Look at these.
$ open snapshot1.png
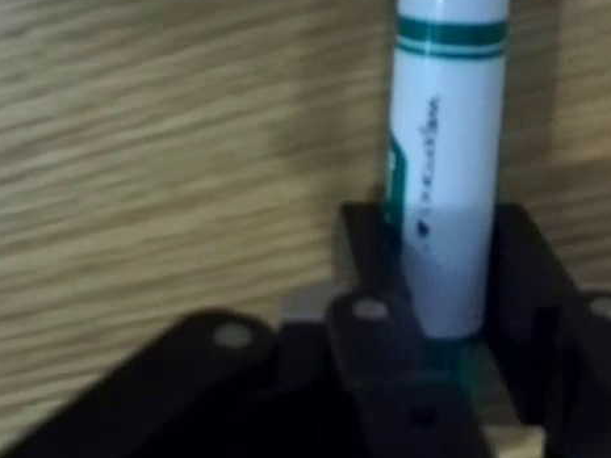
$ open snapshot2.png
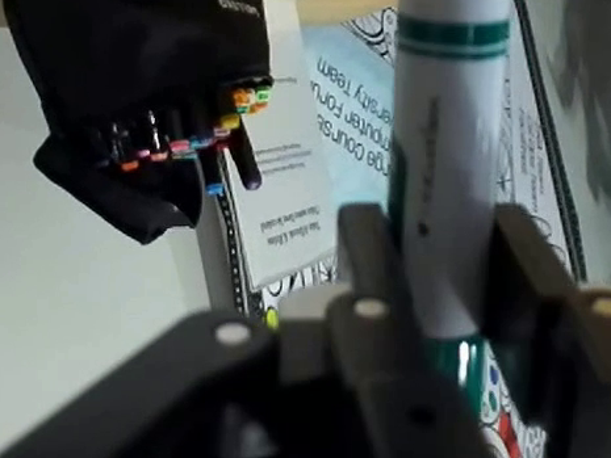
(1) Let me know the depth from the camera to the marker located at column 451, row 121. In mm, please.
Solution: 147
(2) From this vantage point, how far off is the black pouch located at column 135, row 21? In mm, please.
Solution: 676
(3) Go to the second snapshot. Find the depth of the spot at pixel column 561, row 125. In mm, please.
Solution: 2374
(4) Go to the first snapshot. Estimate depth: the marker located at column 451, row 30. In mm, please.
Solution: 144
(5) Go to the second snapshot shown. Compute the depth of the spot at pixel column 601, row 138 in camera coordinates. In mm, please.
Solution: 2619
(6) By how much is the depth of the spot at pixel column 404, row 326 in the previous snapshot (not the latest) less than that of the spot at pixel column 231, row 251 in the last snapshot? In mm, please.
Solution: 773
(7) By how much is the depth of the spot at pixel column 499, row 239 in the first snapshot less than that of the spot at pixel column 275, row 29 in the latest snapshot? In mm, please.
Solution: 871
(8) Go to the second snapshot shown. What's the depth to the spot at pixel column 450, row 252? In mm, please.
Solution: 154
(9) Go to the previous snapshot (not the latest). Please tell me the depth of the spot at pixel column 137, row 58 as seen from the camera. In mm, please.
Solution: 169
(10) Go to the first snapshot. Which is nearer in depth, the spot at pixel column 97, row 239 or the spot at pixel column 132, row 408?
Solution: spot at pixel column 132, row 408
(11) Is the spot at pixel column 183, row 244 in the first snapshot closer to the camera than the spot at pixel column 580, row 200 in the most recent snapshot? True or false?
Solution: True.
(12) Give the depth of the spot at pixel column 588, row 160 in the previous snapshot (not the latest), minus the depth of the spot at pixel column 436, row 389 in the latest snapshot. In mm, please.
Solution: 72
